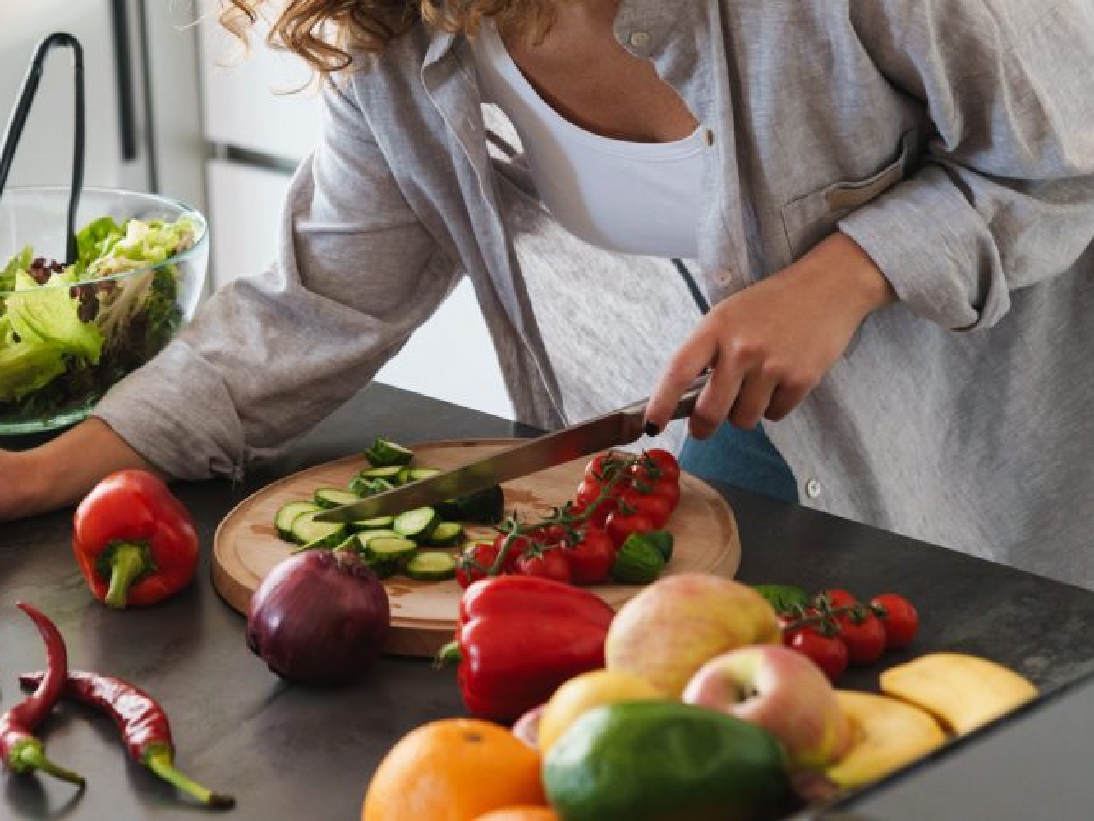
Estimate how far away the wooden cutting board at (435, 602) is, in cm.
126.5
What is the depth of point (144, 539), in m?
1.225
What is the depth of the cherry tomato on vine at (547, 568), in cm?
114.4
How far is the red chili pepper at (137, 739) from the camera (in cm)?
104.4
